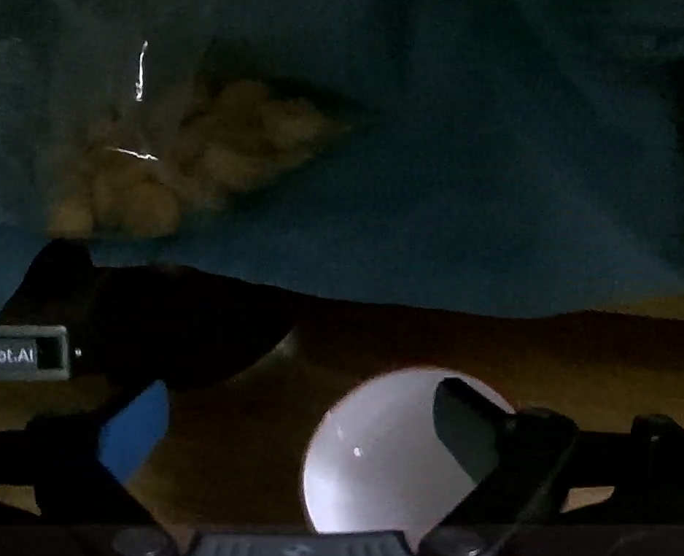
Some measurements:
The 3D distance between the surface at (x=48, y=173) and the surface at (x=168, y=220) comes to 5.8 centimetres.
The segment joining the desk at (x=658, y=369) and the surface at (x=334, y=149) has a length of 18.1 centimetres.
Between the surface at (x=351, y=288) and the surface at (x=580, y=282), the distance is 8.5 centimetres.
